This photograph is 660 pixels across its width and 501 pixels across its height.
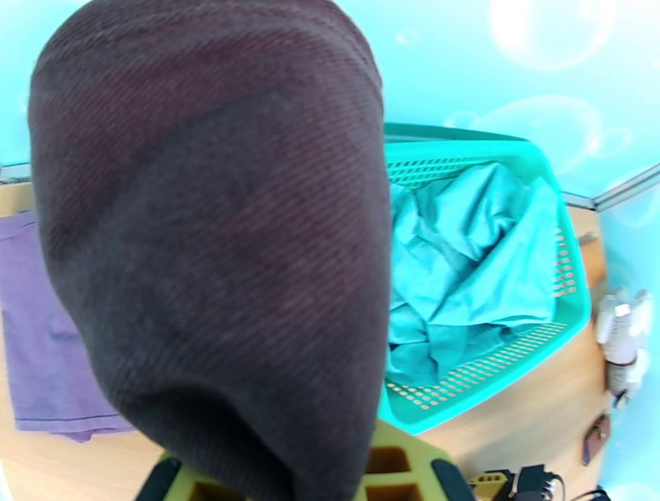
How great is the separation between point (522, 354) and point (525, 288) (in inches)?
2.97

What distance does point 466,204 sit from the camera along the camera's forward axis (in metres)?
0.36

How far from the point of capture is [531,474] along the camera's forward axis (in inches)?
9.70

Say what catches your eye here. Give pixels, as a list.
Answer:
- trousers (214, 231)

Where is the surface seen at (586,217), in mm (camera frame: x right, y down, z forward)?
(580, -76, 544)

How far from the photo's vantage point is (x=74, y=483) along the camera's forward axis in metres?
0.26

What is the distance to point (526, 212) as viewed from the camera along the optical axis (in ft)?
1.08

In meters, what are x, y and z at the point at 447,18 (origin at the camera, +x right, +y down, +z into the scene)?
(0.119, -0.205, 0.230)

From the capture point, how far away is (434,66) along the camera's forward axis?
29.4 cm

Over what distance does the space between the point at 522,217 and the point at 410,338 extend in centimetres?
18.6

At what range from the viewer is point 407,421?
265 millimetres

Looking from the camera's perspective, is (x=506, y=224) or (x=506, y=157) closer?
(x=506, y=224)

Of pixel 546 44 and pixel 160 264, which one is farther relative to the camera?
pixel 546 44

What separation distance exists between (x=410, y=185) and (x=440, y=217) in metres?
0.05

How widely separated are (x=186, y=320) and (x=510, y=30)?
34.9cm

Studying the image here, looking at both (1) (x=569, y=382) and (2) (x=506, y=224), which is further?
(1) (x=569, y=382)

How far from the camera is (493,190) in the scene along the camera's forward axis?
0.36 metres

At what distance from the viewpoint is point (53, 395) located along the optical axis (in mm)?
255
